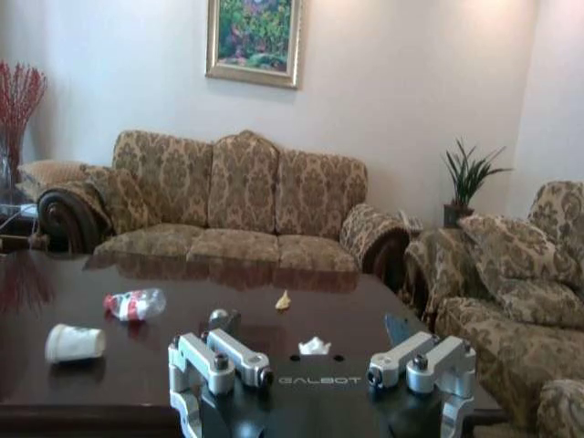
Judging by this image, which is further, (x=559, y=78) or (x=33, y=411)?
(x=559, y=78)

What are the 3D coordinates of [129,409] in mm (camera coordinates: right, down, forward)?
(-355, 302, 630)

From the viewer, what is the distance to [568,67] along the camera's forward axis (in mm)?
2481

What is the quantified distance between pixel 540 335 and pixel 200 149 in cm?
226.7

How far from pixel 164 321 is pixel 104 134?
2175 mm

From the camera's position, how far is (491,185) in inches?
116.63

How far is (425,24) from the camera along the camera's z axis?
268.9 cm

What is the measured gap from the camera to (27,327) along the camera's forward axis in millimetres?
834

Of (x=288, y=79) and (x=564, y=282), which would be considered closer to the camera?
(x=564, y=282)

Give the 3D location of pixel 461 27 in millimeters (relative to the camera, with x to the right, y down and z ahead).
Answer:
(1529, -1336, 2724)

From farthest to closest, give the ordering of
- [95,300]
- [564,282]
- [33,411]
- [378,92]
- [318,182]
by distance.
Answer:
1. [378,92]
2. [318,182]
3. [564,282]
4. [95,300]
5. [33,411]

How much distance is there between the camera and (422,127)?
279.6cm

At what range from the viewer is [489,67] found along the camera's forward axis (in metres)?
2.79

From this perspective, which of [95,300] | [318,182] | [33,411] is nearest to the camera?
[33,411]

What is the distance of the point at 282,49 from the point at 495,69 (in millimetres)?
2023

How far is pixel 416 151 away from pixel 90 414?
2823mm

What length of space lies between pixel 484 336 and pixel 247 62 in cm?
228.5

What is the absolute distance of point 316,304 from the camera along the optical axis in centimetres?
116.0

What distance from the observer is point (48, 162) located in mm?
2172

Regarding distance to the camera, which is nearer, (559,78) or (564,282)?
(564,282)

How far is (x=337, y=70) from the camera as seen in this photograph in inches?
105.00

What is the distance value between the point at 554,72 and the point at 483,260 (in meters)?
1.99

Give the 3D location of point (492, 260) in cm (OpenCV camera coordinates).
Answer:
(101.0, 15.0, 151.2)
